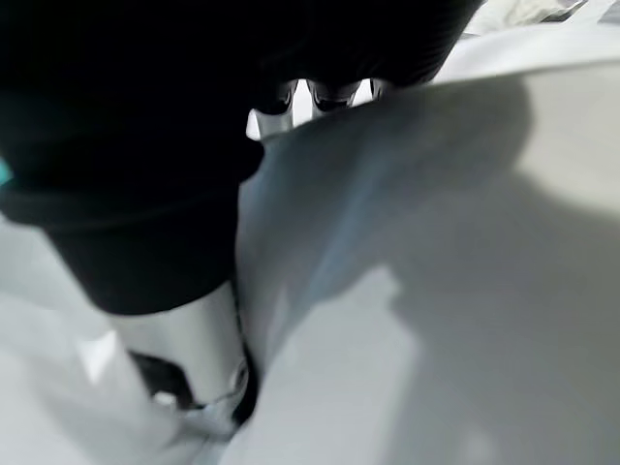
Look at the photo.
How far from the camera would you say point column 488, row 139 is?
0.088 meters
Less than 0.028 meters from the camera: is that where point column 473, row 342 is? Return a boolean.
false
Point column 464, row 147 — depth?
0.087 meters
What depth would a depth sensor at the camera report for point column 434, row 53?
0.085 meters
distance camera point column 604, row 81
0.096 meters
please estimate depth for point column 199, row 300
0.078 meters
Depth estimate for point column 525, row 158, please.
0.085 meters
